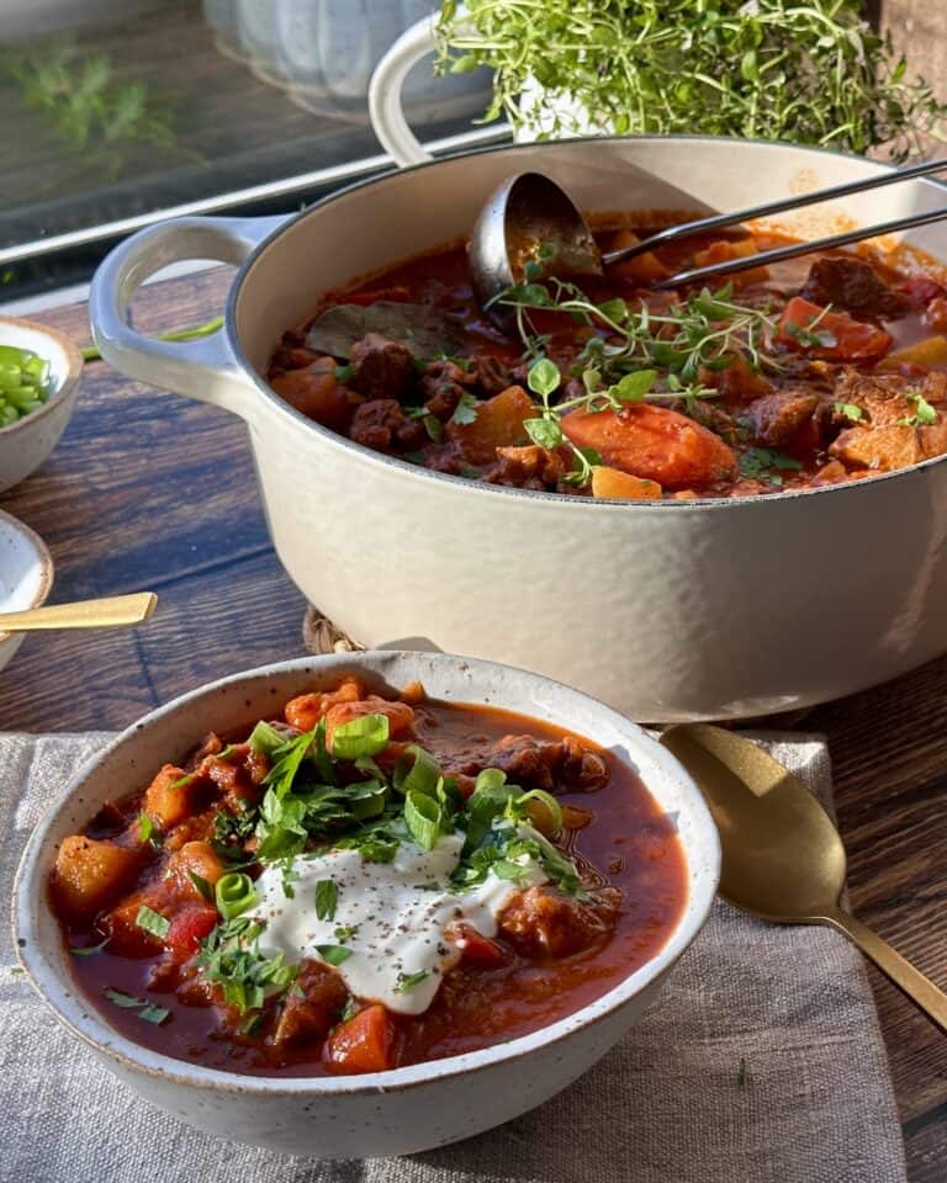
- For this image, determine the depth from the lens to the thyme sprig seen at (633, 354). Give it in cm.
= 79.2
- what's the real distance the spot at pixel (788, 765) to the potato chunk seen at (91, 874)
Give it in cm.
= 21.2
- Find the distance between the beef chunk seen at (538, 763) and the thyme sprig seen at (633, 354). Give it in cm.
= 24.6
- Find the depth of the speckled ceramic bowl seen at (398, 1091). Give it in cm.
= 49.8
